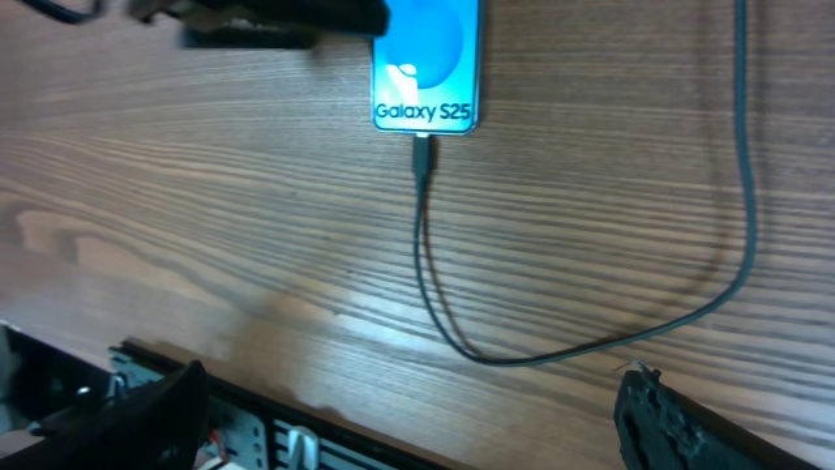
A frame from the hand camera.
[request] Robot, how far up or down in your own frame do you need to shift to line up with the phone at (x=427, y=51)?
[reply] up by 7 cm
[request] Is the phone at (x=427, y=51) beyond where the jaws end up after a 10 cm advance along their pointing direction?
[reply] yes
